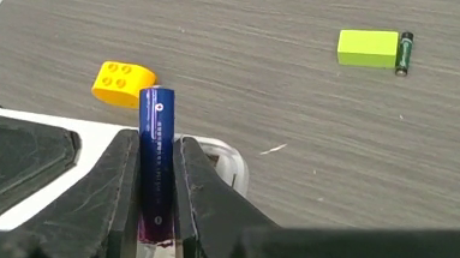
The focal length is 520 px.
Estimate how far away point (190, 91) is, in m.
0.532
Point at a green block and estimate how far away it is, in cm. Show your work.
Position in the image: (368, 47)
Opposite edges: (337, 48), (396, 50)
Size in pixels = sqrt((396 - 337)**2 + (50 - 48)**2) = 59 px
True size ~ 5.0 cm
Depth = focal length * true size / size in pixels = 520 * 5.0 / 59 = 44.1 cm
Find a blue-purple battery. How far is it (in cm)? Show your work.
Position in the image: (155, 97)
Opposite edges: (156, 87), (156, 243)
Size in pixels = 243 - 87 = 156 px
True size ~ 4.1 cm
Depth = focal length * true size / size in pixels = 520 * 4.1 / 156 = 13.7 cm
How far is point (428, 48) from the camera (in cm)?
47.0
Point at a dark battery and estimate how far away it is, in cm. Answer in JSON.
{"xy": [402, 59], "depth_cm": 46.5}
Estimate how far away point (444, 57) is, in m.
0.460
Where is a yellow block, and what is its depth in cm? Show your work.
Position in the image: (124, 79)
Opposite edges: (113, 105), (133, 63)
Size in pixels = sqrt((133 - 113)**2 + (105 - 63)**2) = 47 px
True size ~ 4.7 cm
Depth = focal length * true size / size in pixels = 520 * 4.7 / 47 = 52.0 cm
